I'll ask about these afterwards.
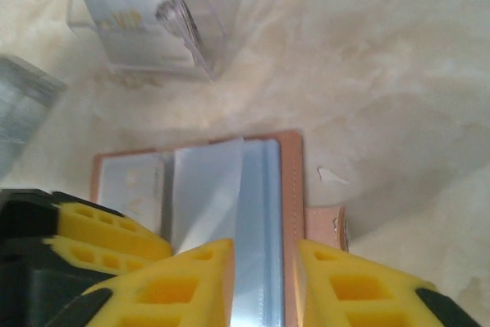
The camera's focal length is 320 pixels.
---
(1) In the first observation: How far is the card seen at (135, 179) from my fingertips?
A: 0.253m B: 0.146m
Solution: B
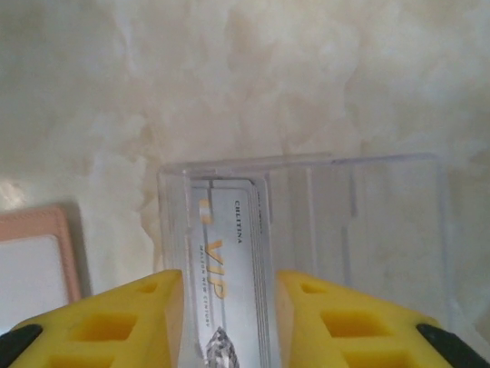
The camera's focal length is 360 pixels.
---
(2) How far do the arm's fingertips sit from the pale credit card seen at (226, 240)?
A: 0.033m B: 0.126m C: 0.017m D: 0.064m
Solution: D
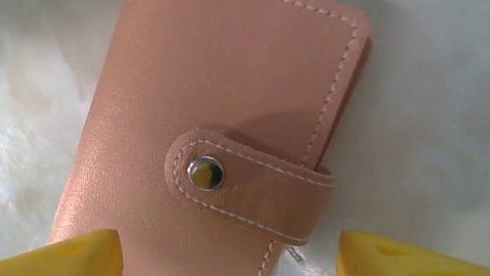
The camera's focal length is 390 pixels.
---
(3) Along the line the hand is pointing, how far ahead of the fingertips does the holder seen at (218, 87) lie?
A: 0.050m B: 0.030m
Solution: B
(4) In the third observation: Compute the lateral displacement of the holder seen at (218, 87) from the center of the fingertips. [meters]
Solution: 0.003m to the left
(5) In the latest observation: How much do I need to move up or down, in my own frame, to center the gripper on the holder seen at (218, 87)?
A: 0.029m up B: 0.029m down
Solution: A
